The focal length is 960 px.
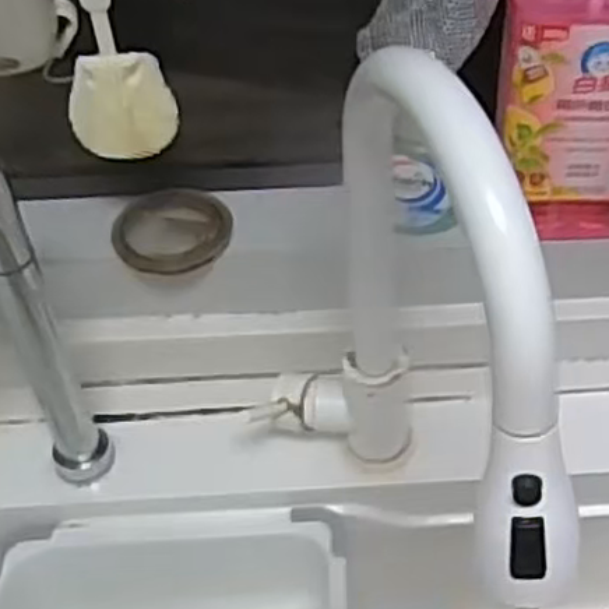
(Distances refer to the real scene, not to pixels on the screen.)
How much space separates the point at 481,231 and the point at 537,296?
34mm

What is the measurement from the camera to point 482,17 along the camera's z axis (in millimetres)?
566

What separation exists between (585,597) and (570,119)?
48.1 centimetres

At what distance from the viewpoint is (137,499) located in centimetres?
74.8

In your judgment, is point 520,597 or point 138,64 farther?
point 138,64

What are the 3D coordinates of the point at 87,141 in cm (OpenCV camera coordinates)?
(-14.0, -10.6, 64.3)

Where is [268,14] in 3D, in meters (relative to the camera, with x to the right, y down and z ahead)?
(-0.026, -0.214, 0.711)

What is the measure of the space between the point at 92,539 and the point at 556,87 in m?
0.467

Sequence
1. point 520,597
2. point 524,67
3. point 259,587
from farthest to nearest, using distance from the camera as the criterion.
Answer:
point 259,587, point 524,67, point 520,597

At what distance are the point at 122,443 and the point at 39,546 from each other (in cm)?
9.0

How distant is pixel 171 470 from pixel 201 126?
263 mm

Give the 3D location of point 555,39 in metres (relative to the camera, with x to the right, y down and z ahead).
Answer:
(0.152, -0.161, 0.567)

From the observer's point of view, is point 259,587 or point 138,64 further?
point 259,587

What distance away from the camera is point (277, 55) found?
725mm

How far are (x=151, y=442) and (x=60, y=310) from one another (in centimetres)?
11.9

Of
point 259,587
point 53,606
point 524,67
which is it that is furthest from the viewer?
point 259,587

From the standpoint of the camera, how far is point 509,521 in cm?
40.4

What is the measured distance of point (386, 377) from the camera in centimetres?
64.4

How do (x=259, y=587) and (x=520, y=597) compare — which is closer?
(x=520, y=597)

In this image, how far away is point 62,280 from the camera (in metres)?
0.724

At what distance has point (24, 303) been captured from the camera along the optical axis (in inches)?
23.82

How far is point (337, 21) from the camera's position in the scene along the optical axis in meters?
0.717

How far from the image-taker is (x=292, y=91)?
738mm
